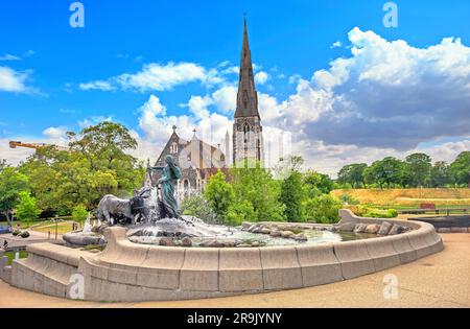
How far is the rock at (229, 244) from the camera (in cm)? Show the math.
Edges: (222, 243), (237, 243)
True size ≈ 37.6 cm
Size in the image = 237 − 222 = 15 px
Focal length ≈ 380 px
Depth = focal length × true size / size in the image = 380 × 37.6 / 15 = 952.5 cm
